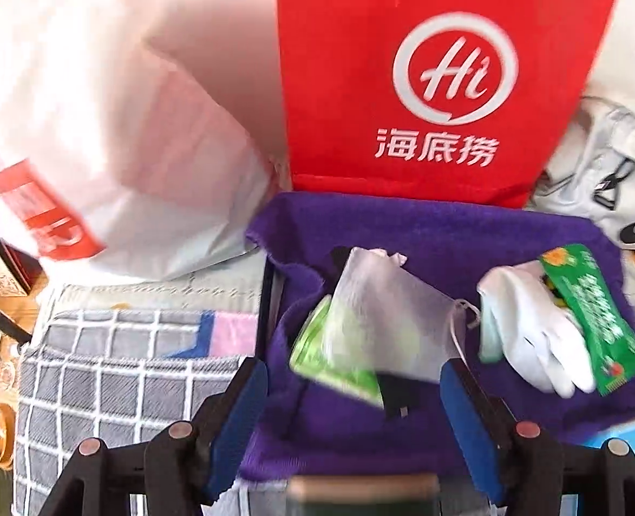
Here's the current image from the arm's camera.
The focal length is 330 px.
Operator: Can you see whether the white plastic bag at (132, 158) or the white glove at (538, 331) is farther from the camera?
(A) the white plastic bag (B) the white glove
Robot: (B) the white glove
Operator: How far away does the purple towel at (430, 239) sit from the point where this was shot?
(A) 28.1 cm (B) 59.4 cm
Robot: (A) 28.1 cm
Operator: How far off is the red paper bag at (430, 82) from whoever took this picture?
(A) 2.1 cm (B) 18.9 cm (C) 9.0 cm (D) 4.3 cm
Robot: (B) 18.9 cm
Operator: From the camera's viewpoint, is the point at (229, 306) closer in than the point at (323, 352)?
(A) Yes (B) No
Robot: (B) No
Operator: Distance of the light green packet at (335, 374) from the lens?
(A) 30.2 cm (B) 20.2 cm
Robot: (B) 20.2 cm
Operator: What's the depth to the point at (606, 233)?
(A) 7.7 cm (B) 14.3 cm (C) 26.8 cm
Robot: (C) 26.8 cm
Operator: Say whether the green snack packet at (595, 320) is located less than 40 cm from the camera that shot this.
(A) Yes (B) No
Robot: (A) Yes
